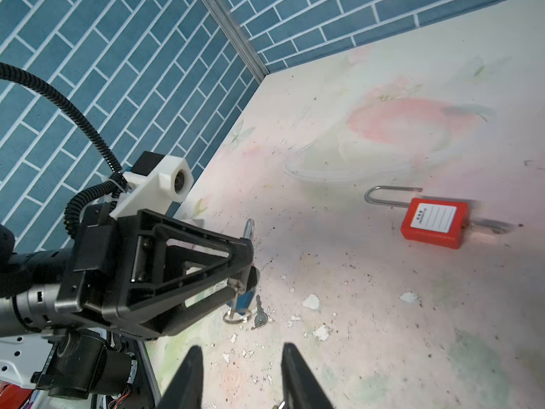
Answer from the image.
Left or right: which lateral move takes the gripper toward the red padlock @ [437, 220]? right
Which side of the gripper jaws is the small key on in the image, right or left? right
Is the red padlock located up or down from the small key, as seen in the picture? up
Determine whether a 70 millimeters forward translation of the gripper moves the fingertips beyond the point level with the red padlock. no
